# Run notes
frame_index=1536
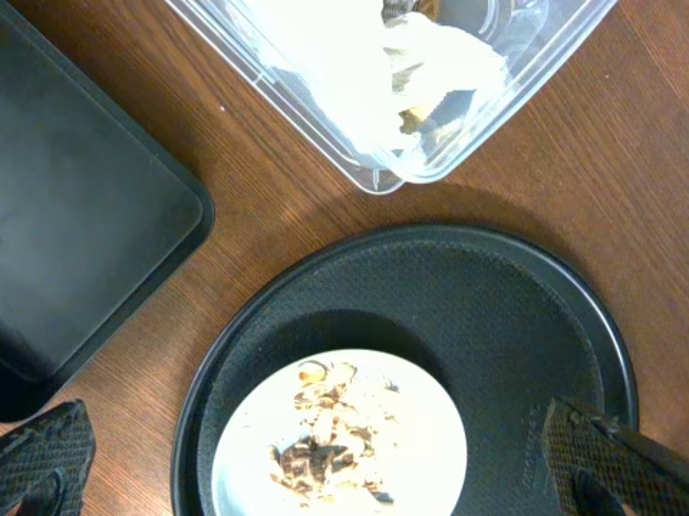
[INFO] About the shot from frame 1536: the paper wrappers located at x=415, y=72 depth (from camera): 27.5 cm
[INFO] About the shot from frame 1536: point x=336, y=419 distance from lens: 33.3 cm
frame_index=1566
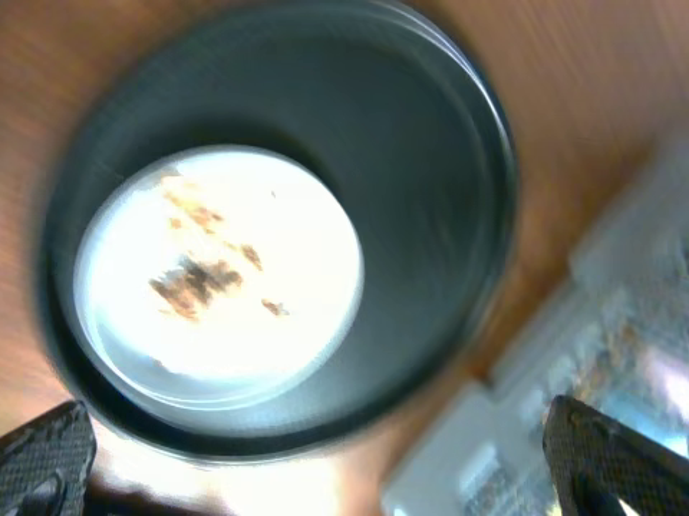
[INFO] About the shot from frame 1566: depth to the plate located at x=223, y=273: 30.8 cm
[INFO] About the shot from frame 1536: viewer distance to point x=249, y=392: 32.8 cm
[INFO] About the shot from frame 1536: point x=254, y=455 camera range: 32.7 cm
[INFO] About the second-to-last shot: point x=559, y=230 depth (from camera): 36.8 cm
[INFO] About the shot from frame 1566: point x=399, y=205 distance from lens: 36.5 cm
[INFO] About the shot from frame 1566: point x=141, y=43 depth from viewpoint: 25.2 cm
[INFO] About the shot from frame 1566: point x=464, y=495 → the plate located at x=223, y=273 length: 32.8 cm
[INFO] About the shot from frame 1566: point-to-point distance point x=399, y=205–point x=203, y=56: 17.7 cm
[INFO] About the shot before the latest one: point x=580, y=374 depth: 38.7 cm
